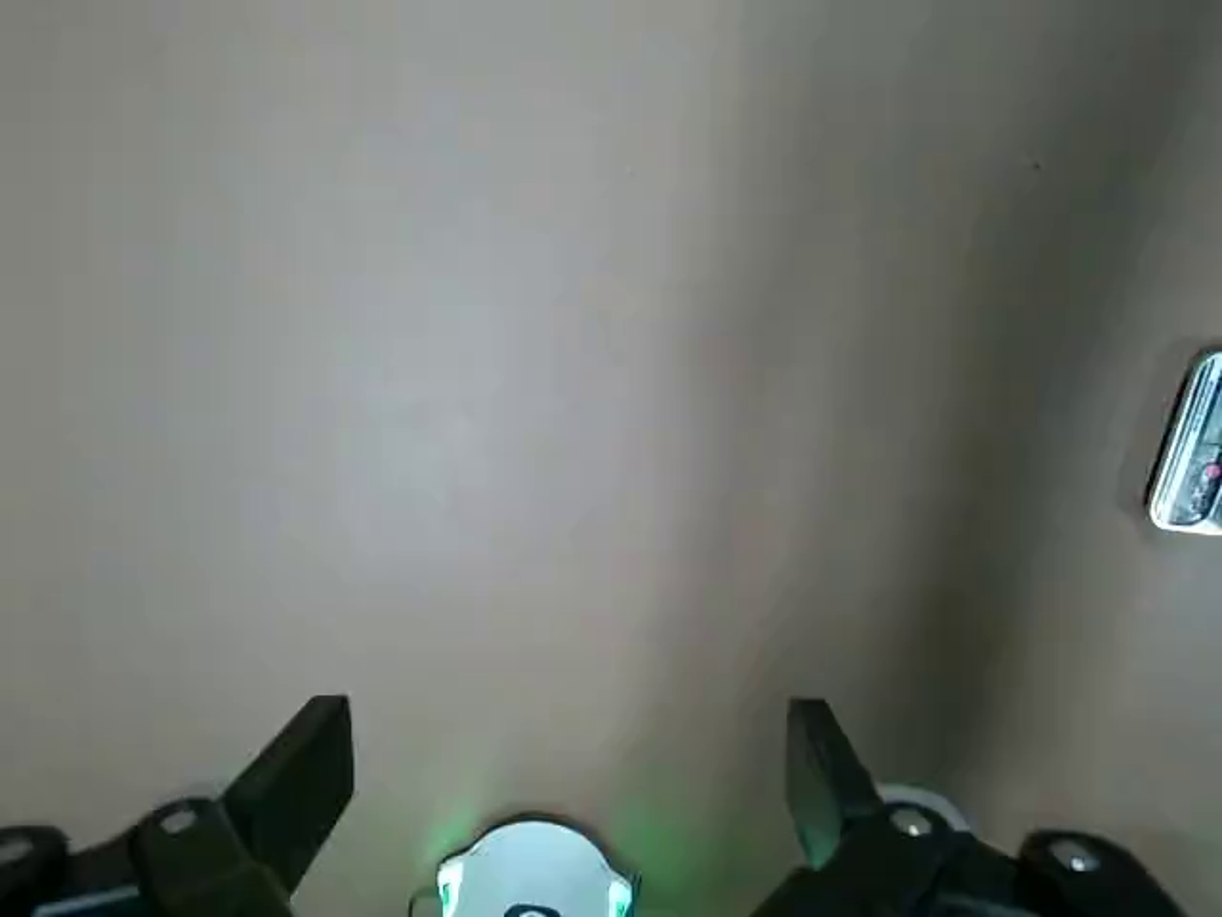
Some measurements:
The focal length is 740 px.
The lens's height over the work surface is 582 mm.
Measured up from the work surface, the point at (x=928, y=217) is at 0 mm.
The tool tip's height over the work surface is 447 mm.
